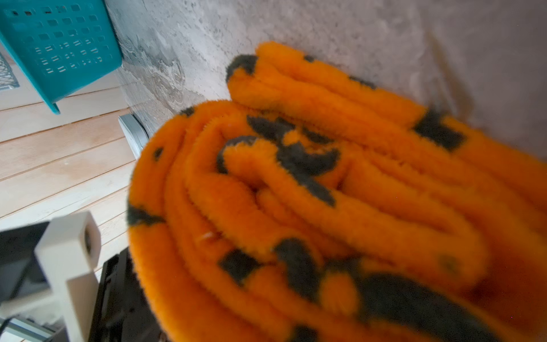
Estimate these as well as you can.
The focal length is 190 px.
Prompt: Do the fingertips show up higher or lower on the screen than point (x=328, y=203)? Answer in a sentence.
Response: The fingertips are lower in the shot.

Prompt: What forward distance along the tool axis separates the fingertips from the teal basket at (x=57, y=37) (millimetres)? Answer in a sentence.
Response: I'd say 178 mm.

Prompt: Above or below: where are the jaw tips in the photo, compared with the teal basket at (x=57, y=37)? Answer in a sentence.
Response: The jaw tips appear below the teal basket at (x=57, y=37) in the photo.

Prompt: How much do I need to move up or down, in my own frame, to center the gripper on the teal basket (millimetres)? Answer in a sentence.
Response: You need 115 mm up.

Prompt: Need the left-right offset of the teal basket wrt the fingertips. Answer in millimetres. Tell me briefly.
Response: About 224 mm left.

